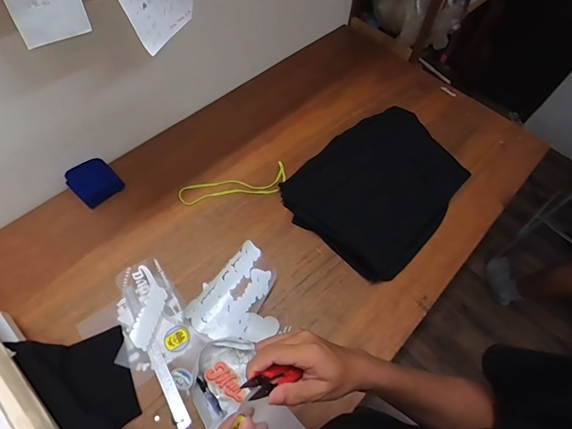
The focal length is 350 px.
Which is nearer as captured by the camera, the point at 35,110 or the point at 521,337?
the point at 35,110

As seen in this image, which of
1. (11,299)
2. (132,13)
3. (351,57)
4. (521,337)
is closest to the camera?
(132,13)

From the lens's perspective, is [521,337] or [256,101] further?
[521,337]

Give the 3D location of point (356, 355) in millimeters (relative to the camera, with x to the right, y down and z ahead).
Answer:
(81, 162, 402)

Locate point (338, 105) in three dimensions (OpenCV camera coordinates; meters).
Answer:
(0.179, -0.374, 1.198)

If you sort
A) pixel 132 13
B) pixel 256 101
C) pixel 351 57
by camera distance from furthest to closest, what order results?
pixel 351 57
pixel 256 101
pixel 132 13

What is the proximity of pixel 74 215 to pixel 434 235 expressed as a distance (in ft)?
3.157

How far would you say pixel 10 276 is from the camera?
0.831m

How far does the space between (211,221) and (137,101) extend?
414mm

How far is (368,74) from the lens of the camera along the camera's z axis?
1.373m

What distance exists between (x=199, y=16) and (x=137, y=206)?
24.93 inches

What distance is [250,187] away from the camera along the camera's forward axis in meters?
1.000

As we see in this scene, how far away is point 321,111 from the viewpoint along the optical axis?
1150mm

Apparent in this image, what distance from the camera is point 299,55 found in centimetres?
139.2

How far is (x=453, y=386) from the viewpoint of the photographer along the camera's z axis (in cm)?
43.4

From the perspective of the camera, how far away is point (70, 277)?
84.1cm

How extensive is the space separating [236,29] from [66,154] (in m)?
0.697

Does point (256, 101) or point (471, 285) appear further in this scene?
point (471, 285)

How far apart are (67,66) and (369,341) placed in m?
1.002

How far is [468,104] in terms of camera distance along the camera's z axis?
124.2cm

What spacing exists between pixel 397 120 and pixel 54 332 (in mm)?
1077

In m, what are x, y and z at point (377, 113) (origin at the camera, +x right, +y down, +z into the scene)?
(0.289, -0.321, 1.110)

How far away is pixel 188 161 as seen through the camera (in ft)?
3.301
